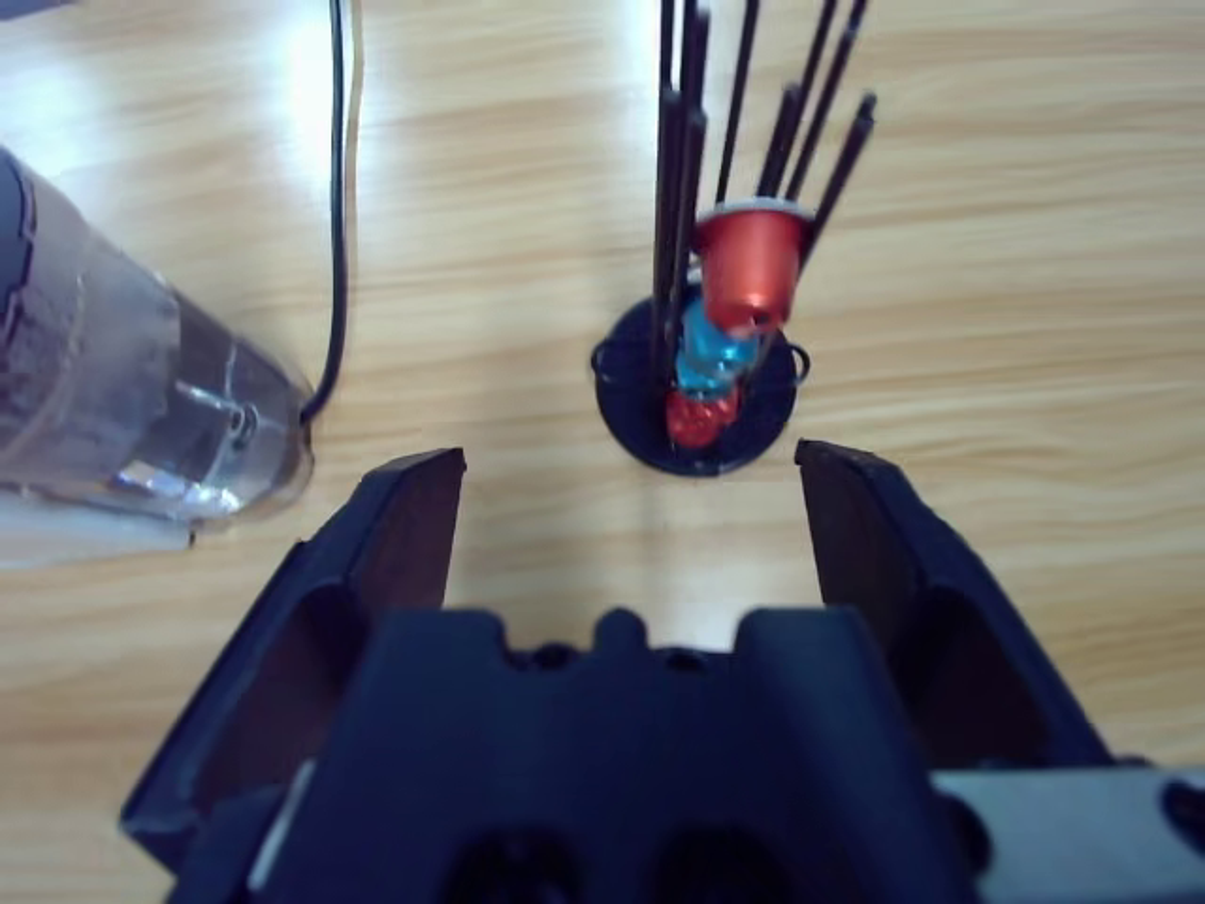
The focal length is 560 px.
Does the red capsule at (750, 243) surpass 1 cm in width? Yes.
